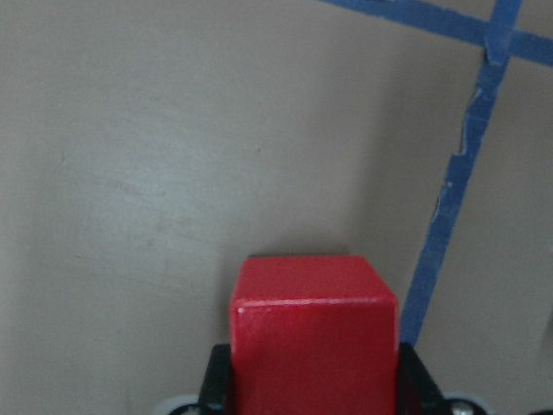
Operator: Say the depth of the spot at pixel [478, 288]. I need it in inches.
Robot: 7.3
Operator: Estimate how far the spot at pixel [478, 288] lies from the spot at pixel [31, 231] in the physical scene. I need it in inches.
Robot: 7.2
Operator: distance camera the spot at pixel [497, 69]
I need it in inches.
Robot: 6.8
